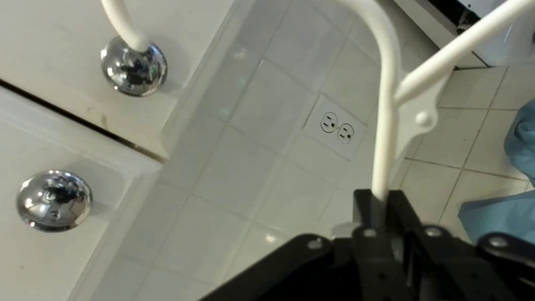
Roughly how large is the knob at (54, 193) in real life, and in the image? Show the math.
True span ≈ 3.1 cm
Endpoints: (54, 170), (54, 232)
Span in pixels = 232 − 170 = 62 px
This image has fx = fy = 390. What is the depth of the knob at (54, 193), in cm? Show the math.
Distance = focal length × true span ÷ span in pixels = 390 × 3.1 ÷ 62 = 19.5 cm
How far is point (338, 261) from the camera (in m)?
0.121
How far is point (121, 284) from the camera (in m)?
0.511
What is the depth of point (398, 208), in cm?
14.8
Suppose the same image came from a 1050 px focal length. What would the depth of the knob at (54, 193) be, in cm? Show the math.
Distance = focal length × true span ÷ span in pixels = 1050 × 3.1 ÷ 62 = 52.5 cm
